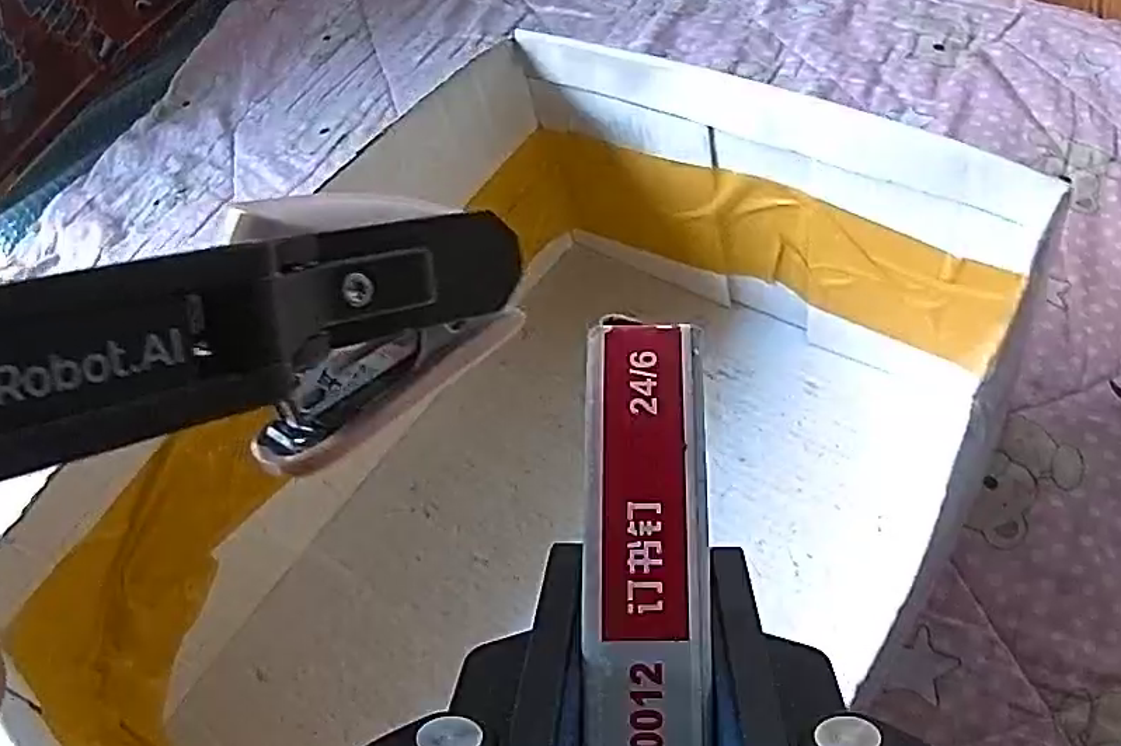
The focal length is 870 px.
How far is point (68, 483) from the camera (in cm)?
23.3
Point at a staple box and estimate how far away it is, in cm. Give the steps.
Position in the image: (647, 591)
Edges: (582, 605), (706, 605)
Apparent size = 706 - 582 = 124 px
True size ≈ 1.4 cm
Distance from the camera = focal length × true size / apparent size = 870 × 1.4 / 124 = 9.8 cm
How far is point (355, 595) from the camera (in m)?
0.320
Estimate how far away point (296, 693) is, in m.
0.296
